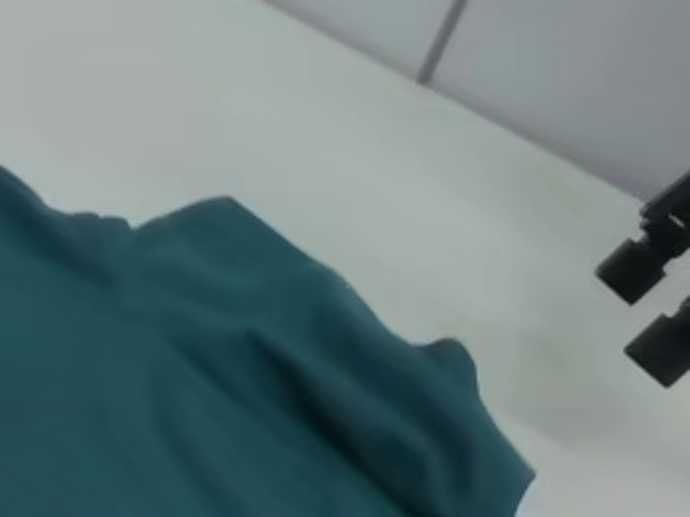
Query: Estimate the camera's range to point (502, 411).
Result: It's roughly 0.593 meters from the lens.
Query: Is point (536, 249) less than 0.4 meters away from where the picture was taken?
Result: nope
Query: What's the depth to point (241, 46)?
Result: About 0.792 meters from the camera.
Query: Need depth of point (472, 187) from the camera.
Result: 0.757 meters or so.
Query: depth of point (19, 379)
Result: 0.489 meters from the camera.
